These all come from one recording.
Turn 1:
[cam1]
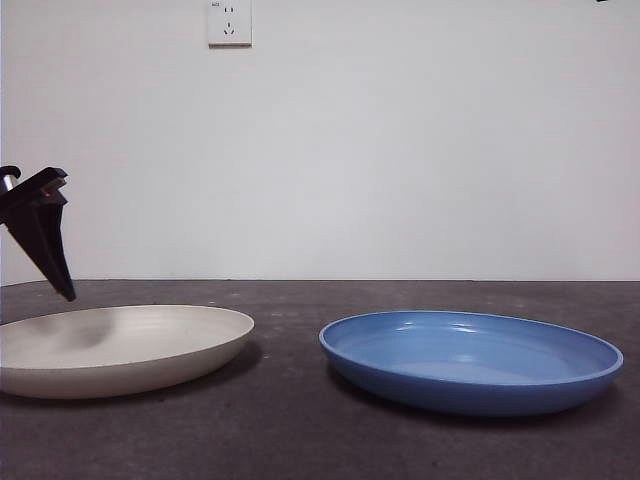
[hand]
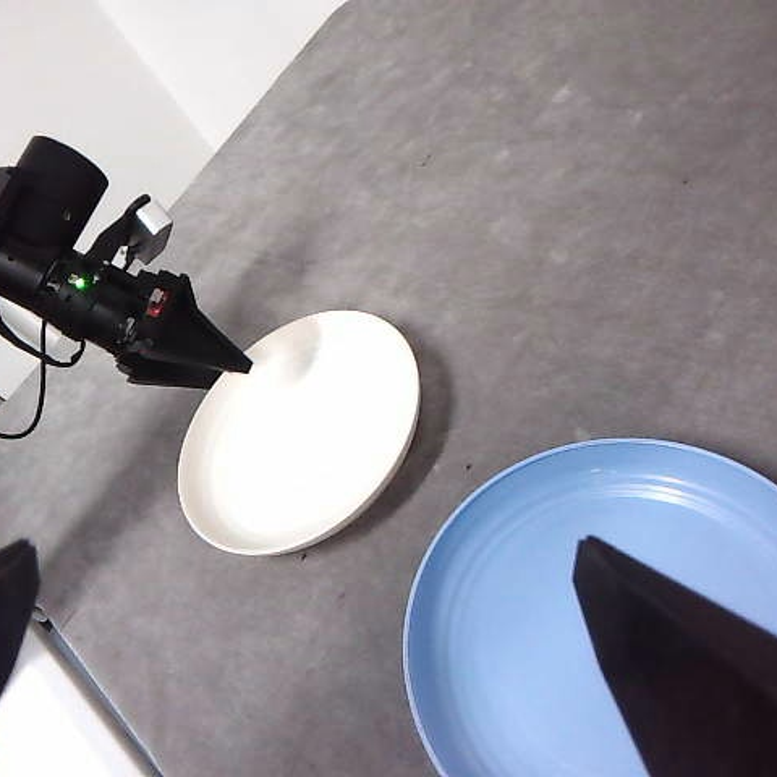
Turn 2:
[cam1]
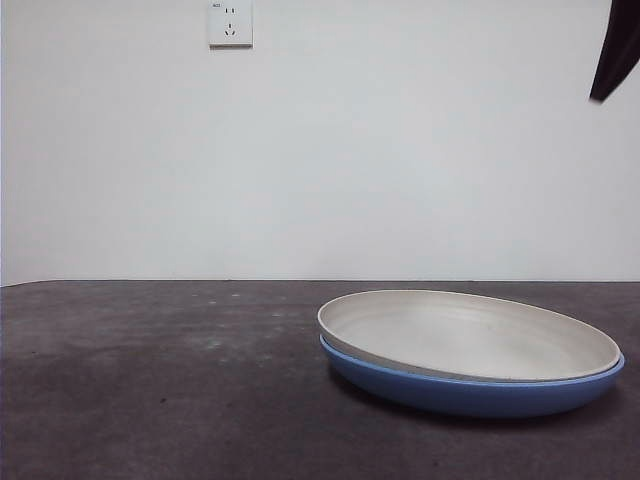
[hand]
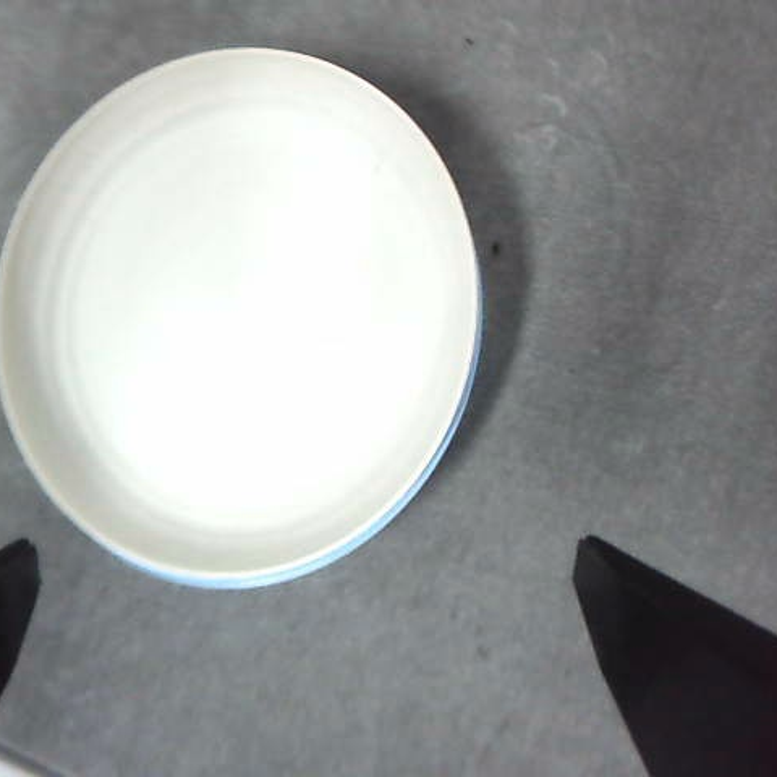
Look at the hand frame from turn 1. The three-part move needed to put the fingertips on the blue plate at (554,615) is 12.2 centimeters to the right, 16.5 centimeters down and 19.2 centimeters forward.
